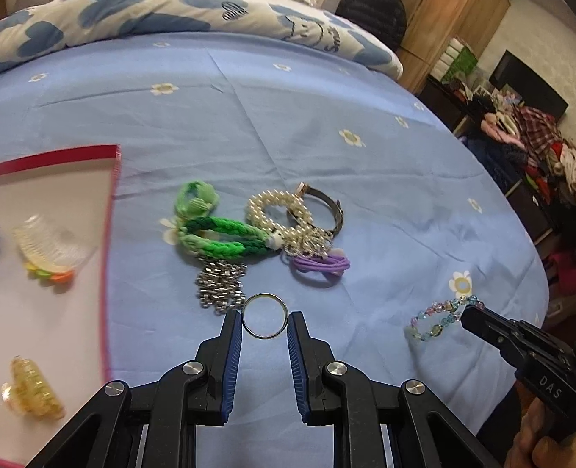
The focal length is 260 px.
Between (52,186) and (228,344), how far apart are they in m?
0.255

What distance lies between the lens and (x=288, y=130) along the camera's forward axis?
0.367 metres

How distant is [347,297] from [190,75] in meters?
0.456

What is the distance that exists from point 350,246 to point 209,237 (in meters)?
0.140

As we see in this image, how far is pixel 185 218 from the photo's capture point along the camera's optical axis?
21.5 centimetres

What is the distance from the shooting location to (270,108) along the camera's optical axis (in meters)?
0.392

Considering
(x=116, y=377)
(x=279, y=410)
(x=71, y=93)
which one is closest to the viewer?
(x=116, y=377)

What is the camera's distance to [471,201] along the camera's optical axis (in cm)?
48.7

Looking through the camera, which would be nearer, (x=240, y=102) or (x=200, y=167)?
(x=200, y=167)

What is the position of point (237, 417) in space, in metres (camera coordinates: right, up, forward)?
(-0.030, -0.115, 0.133)

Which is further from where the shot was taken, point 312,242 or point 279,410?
point 312,242

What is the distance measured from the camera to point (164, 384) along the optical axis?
0.062 m

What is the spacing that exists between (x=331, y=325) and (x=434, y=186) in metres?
0.388

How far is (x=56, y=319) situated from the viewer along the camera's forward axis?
0.123m

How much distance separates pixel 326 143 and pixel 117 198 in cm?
29.7

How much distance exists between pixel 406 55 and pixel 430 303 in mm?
2315

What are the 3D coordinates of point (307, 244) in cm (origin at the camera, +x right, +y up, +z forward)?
(1.7, -0.9, 22.8)

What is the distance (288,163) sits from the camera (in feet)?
1.037

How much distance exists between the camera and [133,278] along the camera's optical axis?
0.168 meters

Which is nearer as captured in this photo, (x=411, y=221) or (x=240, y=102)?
(x=411, y=221)

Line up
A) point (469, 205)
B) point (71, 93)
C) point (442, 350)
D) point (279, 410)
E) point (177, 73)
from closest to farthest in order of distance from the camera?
1. point (279, 410)
2. point (442, 350)
3. point (71, 93)
4. point (177, 73)
5. point (469, 205)

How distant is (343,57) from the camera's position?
853mm

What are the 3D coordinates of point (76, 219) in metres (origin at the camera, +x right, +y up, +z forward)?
(-0.186, 0.017, 0.176)
